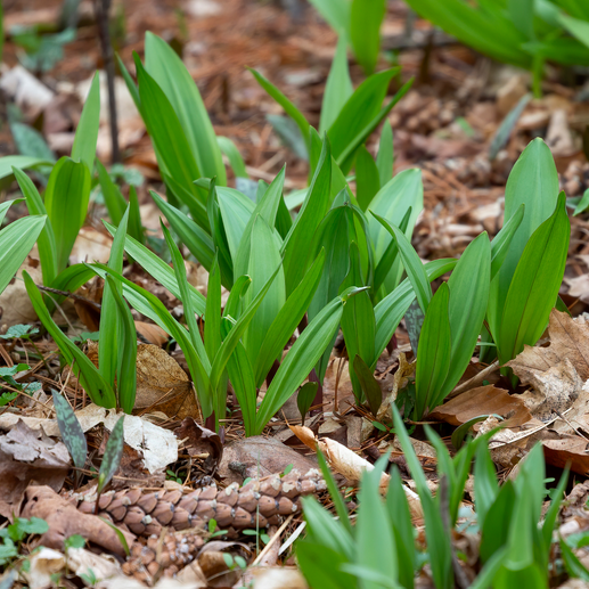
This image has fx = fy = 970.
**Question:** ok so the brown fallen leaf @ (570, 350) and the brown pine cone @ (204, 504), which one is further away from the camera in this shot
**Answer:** the brown fallen leaf

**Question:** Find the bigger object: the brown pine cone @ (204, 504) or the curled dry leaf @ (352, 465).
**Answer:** the brown pine cone

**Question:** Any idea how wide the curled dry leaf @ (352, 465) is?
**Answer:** about 1.6cm

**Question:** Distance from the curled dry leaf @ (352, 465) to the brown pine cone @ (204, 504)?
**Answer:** about 9.1cm

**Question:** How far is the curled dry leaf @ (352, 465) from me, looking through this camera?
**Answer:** about 57.0cm

